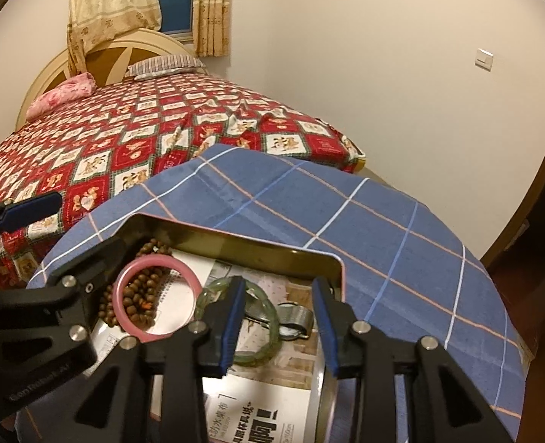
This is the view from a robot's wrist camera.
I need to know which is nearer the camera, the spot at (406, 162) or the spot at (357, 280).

The spot at (357, 280).

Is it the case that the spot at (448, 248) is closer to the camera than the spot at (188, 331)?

Nope.

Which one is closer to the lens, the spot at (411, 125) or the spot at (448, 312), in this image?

The spot at (448, 312).

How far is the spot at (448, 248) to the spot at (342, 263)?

0.200 m.

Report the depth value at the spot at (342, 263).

0.174 m.

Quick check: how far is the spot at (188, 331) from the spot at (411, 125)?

1.409 m.

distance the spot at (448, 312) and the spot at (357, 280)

0.116 m.

